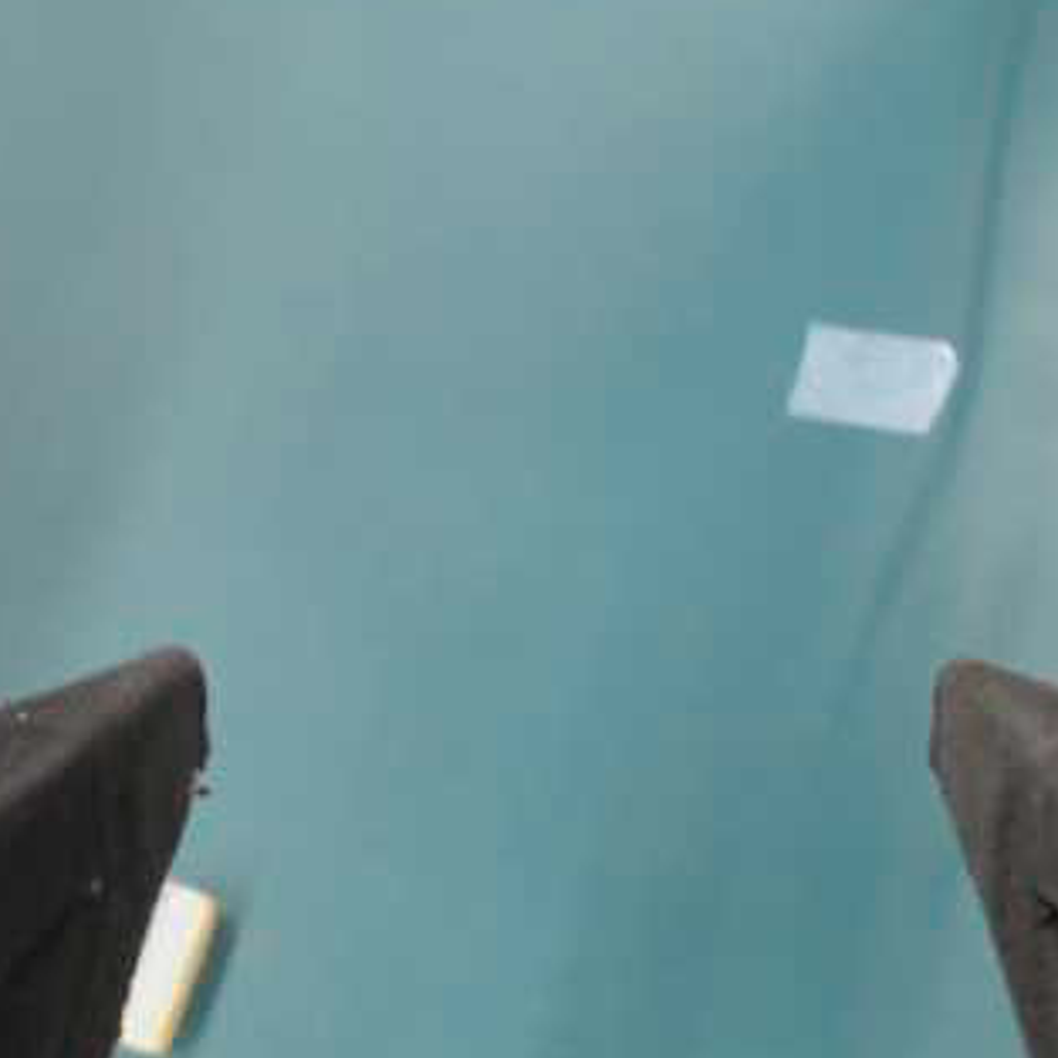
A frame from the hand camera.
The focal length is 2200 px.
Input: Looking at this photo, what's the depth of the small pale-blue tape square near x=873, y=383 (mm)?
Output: 380 mm
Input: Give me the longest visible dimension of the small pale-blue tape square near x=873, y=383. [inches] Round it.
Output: 1 in
